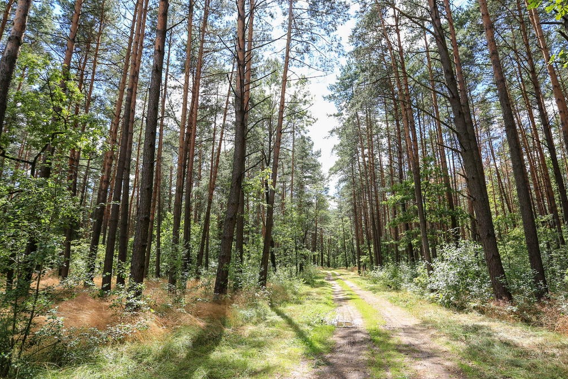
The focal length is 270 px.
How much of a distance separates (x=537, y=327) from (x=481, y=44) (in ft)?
45.3

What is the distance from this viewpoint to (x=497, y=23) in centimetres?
1255

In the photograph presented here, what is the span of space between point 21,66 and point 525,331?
13.3 meters

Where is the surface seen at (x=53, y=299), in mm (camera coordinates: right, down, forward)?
(-3709, 1777, 4580)

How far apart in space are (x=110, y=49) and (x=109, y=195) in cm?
1255

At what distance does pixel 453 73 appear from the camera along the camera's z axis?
8215 millimetres

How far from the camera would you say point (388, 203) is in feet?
45.2

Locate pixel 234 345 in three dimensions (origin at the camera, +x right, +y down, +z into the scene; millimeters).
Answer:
(-1033, 3345, 5817)

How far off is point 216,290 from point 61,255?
5.06 meters

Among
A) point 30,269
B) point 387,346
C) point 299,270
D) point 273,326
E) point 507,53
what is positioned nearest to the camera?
point 30,269

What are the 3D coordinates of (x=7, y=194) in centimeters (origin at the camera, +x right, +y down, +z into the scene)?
(-469, 8, 490)

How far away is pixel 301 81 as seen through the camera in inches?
547

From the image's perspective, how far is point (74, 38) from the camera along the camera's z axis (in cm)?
1078

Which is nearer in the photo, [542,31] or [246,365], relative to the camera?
[246,365]

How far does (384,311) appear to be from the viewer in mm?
9250

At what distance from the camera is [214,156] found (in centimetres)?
2183

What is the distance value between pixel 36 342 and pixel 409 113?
58.0 feet

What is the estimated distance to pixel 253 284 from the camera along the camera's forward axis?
10.3 meters

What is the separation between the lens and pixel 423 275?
39.7 ft

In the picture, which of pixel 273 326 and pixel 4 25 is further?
pixel 4 25

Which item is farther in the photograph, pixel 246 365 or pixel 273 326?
pixel 273 326

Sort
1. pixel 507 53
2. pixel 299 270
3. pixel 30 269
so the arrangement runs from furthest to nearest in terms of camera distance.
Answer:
pixel 299 270 → pixel 507 53 → pixel 30 269

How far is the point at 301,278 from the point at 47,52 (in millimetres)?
18796
